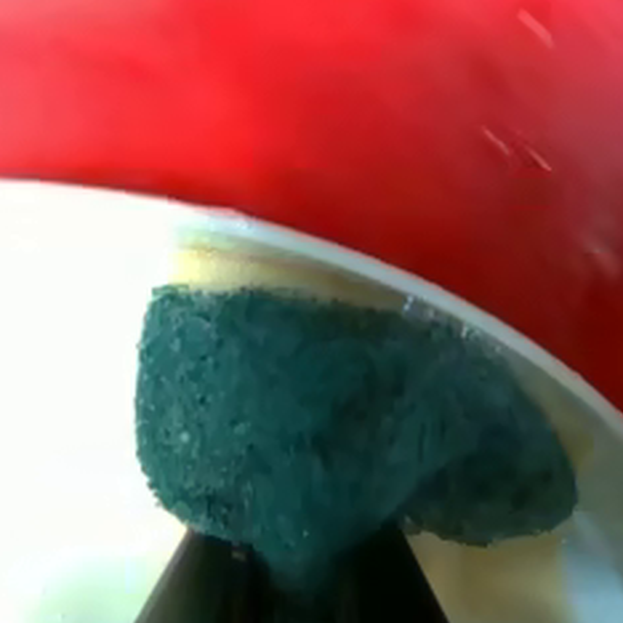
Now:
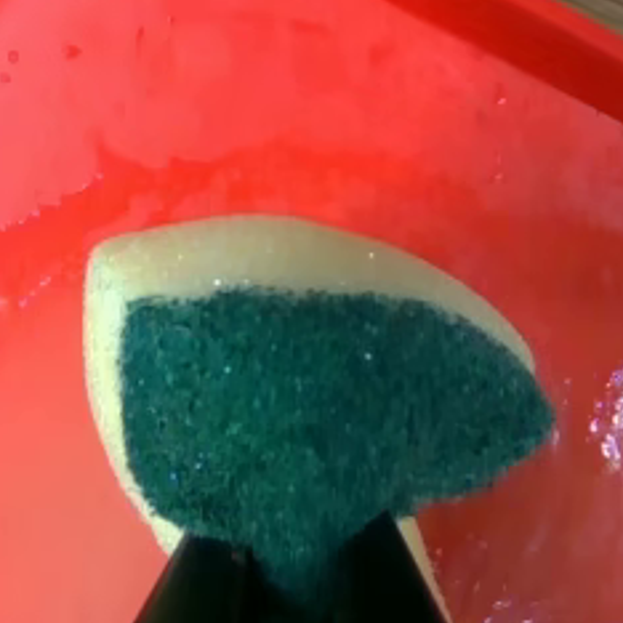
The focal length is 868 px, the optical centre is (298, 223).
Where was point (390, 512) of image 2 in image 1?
on the gripper
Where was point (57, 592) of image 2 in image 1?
out of view
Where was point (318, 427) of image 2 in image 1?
moved
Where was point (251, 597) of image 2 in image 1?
on the gripper
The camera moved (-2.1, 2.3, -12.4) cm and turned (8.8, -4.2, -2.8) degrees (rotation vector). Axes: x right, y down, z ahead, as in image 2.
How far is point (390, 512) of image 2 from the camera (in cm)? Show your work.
Same point in image 1: it moves with the camera, so can't triangulate
Depth by eye ≈ 8.4 cm
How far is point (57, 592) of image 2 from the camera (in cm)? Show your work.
Same point in image 1: out of view, so can't triangulate
Depth by eye ≈ 22.0 cm
